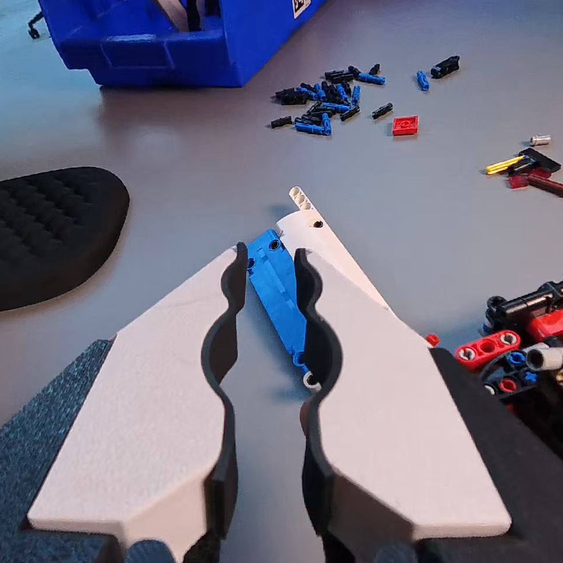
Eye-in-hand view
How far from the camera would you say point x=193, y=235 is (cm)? Estimated at 29.5 cm.
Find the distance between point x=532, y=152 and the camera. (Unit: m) The camera is 0.277 m from point x=532, y=152.
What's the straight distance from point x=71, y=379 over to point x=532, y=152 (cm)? Best guess: 28.0 cm.
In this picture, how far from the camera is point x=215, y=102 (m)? About 0.422 m from the camera.
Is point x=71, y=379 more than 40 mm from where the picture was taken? Yes.
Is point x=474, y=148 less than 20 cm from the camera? No.
